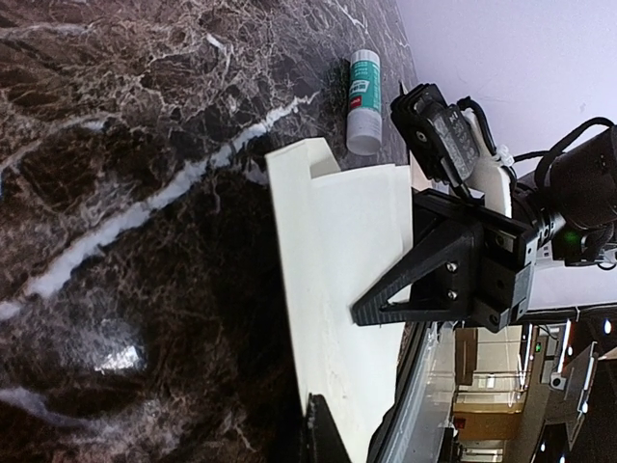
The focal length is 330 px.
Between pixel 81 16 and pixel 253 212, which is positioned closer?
pixel 81 16

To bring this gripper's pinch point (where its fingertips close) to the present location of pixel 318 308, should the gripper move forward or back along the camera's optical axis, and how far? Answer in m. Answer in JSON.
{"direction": "forward", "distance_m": 0.050}

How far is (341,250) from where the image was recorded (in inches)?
6.27

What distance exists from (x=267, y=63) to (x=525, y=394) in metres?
5.185

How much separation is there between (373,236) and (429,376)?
36.5cm

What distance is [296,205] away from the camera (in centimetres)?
12.8

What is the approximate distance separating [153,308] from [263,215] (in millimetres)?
60

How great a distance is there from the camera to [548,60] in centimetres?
53.6

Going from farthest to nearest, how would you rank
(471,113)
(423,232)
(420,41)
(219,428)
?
(420,41) → (423,232) → (471,113) → (219,428)

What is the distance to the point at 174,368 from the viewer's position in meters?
0.085

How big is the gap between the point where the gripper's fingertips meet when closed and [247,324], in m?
0.038

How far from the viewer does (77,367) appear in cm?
6.0

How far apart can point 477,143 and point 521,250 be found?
0.063m

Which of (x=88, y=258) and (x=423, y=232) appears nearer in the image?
(x=88, y=258)

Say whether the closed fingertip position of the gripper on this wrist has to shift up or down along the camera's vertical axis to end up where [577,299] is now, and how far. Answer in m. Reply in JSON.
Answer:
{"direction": "down", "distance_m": 0.119}

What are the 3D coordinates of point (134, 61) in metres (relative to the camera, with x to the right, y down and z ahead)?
(-0.048, -0.050, 0.079)

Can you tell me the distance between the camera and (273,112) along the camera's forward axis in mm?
141

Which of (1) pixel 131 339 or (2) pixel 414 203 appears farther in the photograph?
(2) pixel 414 203

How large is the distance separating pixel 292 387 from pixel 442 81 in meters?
0.758

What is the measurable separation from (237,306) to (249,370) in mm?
25

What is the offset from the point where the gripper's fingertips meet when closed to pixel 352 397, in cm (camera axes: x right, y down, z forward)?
(2.8, 4.1, 8.0)

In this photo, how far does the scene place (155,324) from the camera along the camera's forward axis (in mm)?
82

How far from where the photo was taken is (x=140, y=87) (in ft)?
0.266

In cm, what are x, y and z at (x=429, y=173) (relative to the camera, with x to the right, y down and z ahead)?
(7.6, -3.5, 18.2)

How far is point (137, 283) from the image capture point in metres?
0.079

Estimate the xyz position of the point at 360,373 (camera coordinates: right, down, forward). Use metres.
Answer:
(0.036, 0.083, 0.183)

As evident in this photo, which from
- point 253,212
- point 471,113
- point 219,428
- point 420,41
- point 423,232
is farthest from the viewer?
point 420,41
